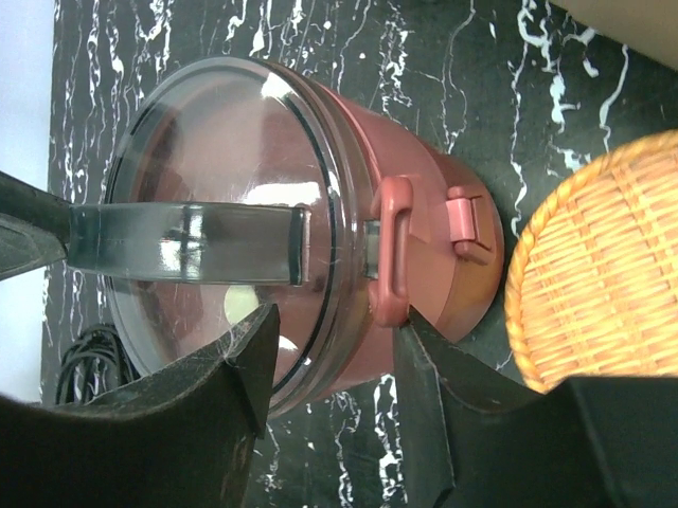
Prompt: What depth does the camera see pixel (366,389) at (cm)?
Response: about 35.0 cm

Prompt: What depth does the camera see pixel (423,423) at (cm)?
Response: about 7.8 cm

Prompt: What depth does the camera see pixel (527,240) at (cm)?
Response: about 26.0 cm

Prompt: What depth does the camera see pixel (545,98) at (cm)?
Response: about 27.7 cm

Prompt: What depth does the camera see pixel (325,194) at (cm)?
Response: about 14.3 cm

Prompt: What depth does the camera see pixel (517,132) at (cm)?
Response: about 28.7 cm

